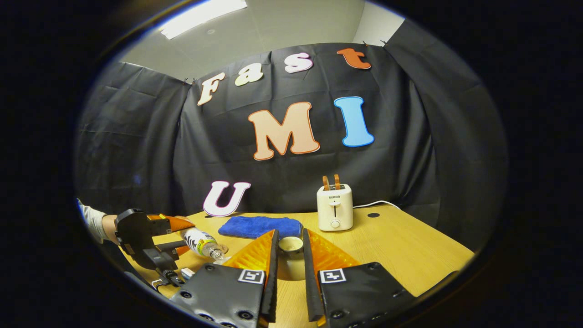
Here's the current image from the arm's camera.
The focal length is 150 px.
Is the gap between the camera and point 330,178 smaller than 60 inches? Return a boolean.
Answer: True
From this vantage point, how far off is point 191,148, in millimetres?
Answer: About 1000 millimetres
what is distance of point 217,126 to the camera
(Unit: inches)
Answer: About 36.7 inches
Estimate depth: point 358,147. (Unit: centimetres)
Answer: About 69.3 centimetres
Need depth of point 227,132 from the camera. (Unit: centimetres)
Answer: About 90.8 centimetres
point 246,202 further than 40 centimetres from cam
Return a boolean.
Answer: True
